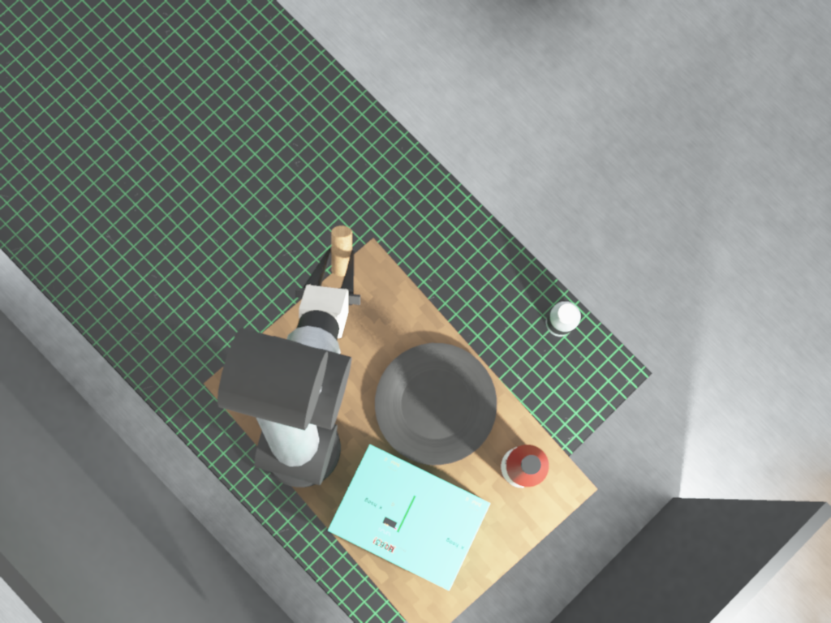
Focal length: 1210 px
Guess how far the plate seen at column 436, row 404 is from the lens. [m]
Answer:
About 2.04 metres.
State how much farther from the camera the bottle seen at column 524, row 466 is than point column 313, row 366. [m]
Answer:
About 0.43 metres.
So how far away from us is point column 478, row 513 in this picture (m)?
Answer:
About 1.95 metres.
I need to know: is the box seen at column 409, row 517 nearer the camera than point column 787, row 401 is?
Answer:
Yes.
Range to point column 357, row 374 (m)?
Answer:
About 2.05 metres.
Can you tell me which is farther away, point column 389, row 5 or point column 470, row 341?
Answer:
Point column 389, row 5.
Say the depth of point column 369, row 98. [m]
Answer:
About 2.12 metres.
